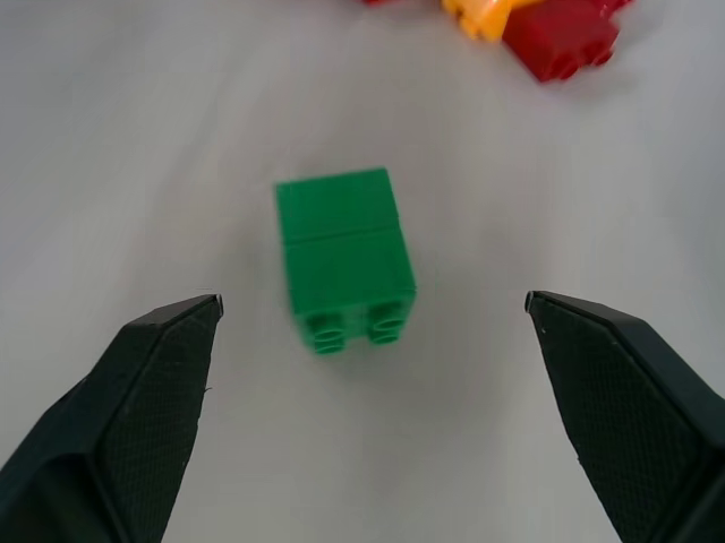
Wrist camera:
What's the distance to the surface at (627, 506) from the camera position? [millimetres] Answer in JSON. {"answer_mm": 68}
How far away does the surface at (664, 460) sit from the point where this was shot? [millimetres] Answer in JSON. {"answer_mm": 61}
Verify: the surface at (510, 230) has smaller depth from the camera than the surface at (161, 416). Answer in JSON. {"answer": false}
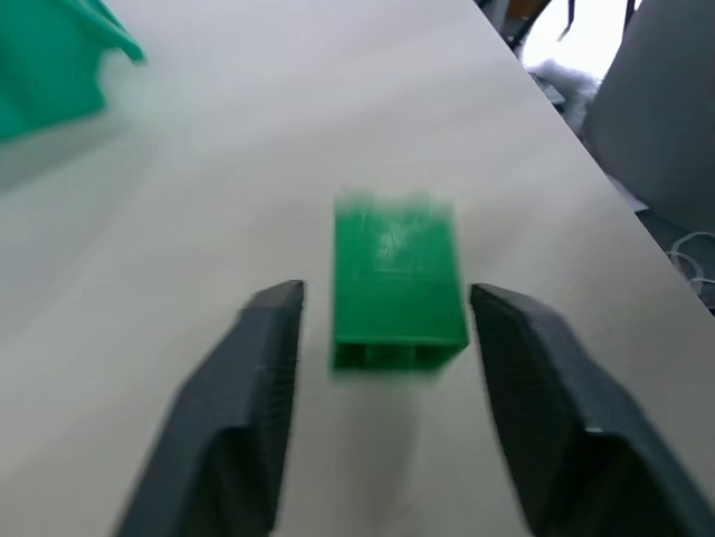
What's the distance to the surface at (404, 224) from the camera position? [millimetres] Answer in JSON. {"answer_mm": 110}
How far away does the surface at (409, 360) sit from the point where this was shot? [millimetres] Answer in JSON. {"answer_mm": 102}
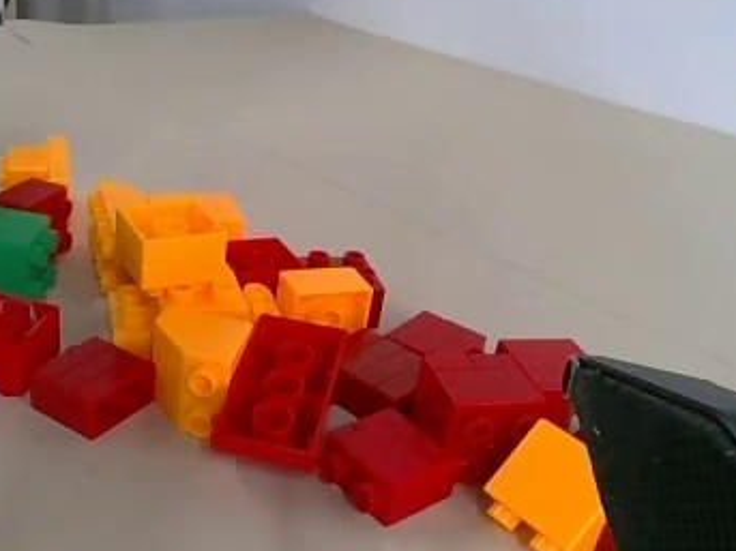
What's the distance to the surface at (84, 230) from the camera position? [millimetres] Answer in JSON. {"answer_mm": 391}
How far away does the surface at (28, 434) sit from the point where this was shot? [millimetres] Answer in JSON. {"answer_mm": 255}
